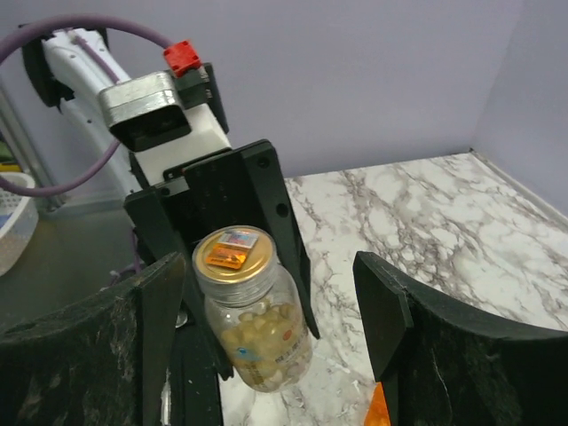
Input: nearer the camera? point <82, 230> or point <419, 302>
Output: point <419, 302>
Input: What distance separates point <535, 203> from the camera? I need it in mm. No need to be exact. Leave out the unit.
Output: 751
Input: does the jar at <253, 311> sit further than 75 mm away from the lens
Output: Yep.
